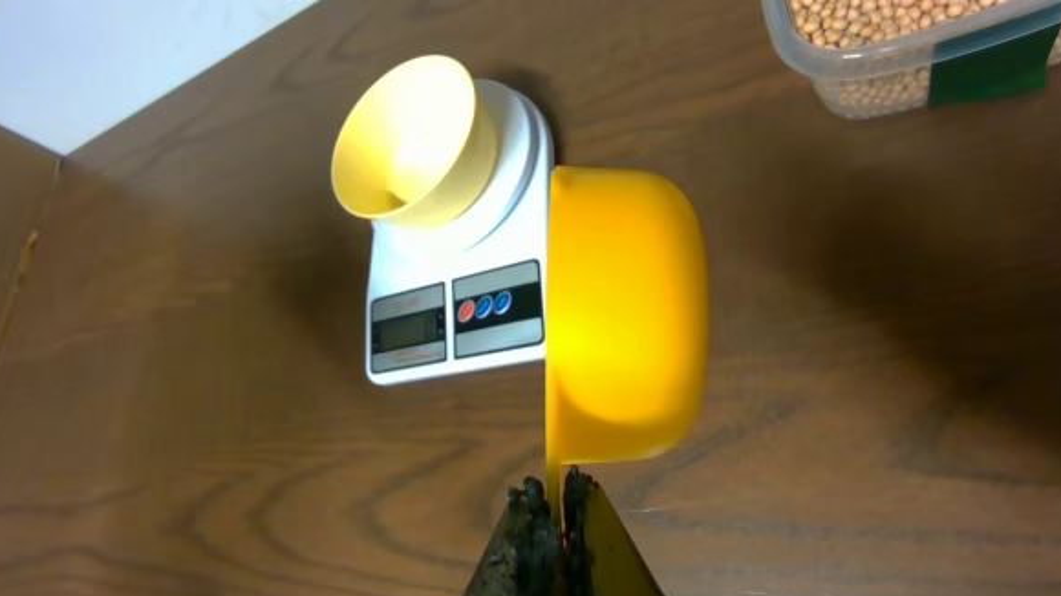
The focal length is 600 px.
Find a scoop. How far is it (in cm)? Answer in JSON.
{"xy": [626, 249], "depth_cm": 9.8}
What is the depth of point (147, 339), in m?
0.621
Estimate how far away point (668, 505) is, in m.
0.310
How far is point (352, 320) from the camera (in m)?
0.474
